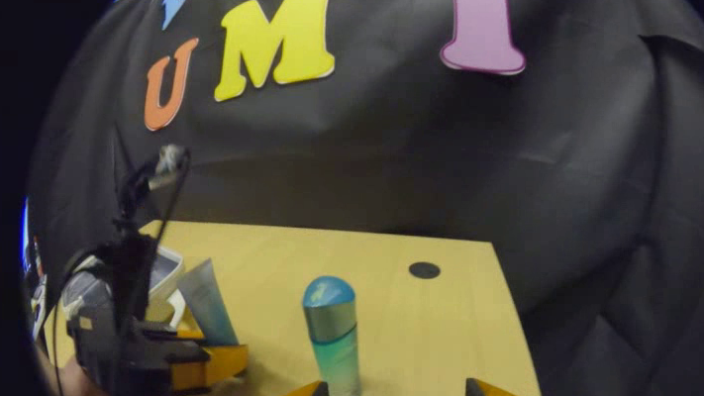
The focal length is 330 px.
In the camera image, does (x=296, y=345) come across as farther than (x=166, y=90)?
No

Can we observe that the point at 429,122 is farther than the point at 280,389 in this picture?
Yes

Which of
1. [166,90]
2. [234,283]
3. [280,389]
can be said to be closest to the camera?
[280,389]

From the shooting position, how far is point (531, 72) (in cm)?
57.0

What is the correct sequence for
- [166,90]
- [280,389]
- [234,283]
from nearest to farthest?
[280,389], [234,283], [166,90]

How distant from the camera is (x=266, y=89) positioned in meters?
0.698

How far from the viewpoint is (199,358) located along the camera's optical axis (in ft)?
0.677

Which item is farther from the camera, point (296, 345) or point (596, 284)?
point (596, 284)

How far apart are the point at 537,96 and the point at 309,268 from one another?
60.1cm

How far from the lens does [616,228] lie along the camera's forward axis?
60.8 cm

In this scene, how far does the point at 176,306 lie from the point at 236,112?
52.0 centimetres

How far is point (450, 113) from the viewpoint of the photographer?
0.627m

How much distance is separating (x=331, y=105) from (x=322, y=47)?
158 millimetres

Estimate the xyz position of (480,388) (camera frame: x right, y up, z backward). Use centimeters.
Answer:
(5.6, -9.2, -11.1)

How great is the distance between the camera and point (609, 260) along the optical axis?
62.9 centimetres

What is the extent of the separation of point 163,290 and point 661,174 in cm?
106.2

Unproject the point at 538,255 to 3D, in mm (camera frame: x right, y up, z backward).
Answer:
(434, -133, -663)

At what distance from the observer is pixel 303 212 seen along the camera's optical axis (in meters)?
0.758

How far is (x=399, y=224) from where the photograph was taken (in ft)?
2.336

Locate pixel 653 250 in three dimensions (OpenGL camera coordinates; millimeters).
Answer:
(745, -87, -551)

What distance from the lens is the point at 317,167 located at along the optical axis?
28.21 inches

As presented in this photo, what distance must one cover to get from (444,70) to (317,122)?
11.22 inches

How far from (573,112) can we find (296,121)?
595mm
